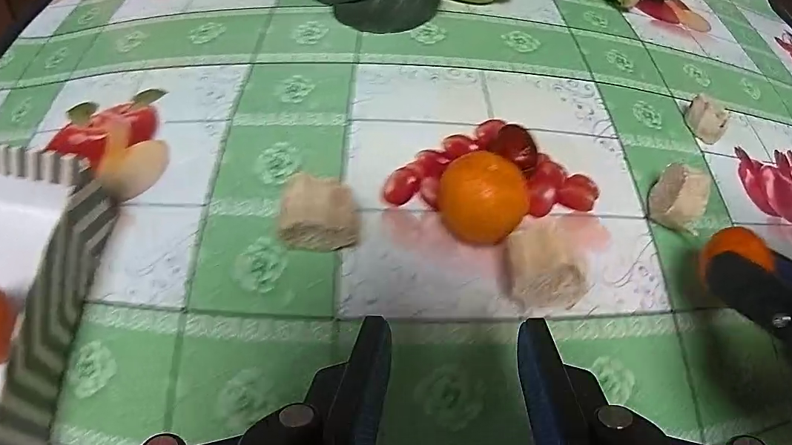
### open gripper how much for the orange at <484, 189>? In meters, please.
0.033 meters

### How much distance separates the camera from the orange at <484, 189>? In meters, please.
0.161 meters

